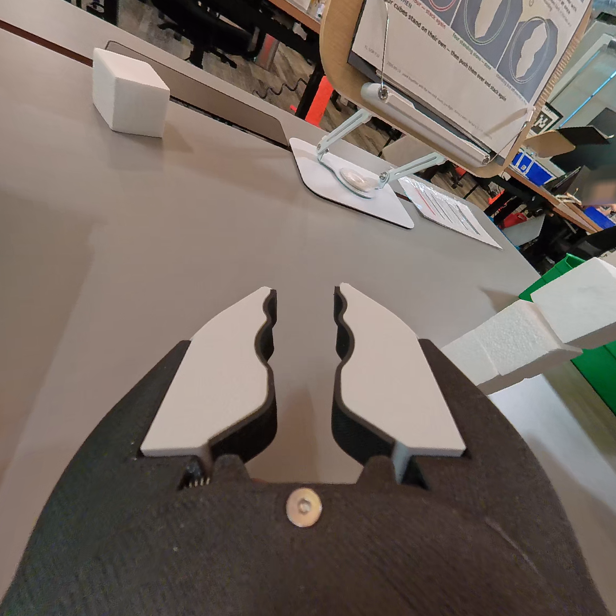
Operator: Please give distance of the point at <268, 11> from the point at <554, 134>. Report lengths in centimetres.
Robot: 210.5 cm
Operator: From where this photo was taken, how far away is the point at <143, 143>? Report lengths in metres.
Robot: 0.298 m
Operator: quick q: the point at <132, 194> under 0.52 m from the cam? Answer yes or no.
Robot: yes
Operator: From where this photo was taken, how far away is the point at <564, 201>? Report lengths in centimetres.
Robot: 322.5 cm
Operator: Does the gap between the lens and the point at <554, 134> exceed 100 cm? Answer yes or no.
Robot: yes
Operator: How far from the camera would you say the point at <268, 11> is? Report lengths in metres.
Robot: 1.407 m
